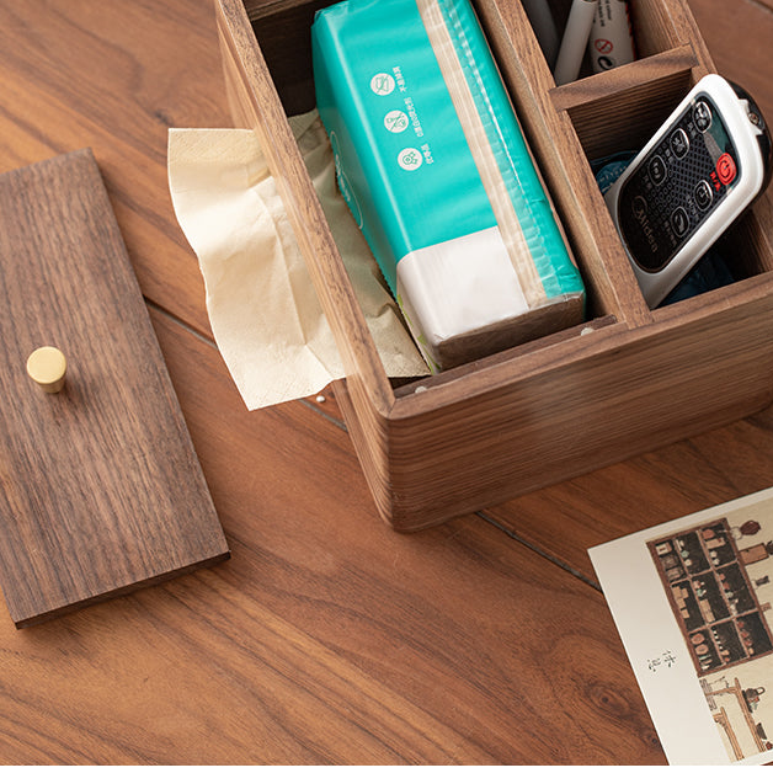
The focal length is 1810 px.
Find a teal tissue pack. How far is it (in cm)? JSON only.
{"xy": [442, 169], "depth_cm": 74.7}
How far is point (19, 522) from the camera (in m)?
0.815
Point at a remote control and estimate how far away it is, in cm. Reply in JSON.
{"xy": [691, 182], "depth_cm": 72.4}
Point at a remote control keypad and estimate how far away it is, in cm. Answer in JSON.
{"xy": [677, 186], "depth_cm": 73.2}
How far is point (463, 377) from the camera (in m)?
0.709
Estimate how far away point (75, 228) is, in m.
0.860
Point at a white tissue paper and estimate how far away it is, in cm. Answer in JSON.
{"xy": [273, 265], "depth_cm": 79.7}
